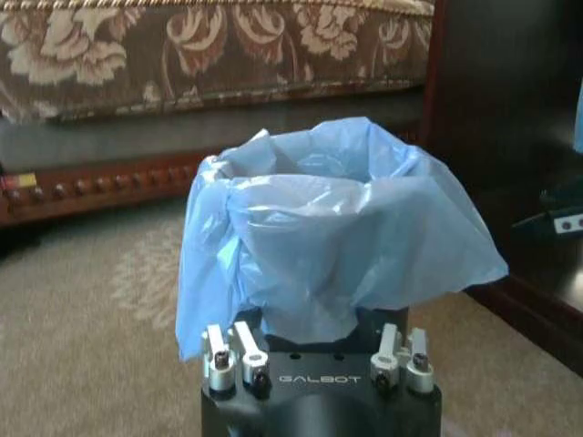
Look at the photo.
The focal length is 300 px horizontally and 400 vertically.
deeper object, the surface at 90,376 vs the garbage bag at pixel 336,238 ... the surface at 90,376
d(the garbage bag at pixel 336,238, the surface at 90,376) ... 46.0 centimeters
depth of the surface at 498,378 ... 46.4 centimeters
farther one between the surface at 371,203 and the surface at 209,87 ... the surface at 209,87
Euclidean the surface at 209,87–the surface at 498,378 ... 71.0 centimeters
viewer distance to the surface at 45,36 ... 55.0 centimeters
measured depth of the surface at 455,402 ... 42.9 centimeters
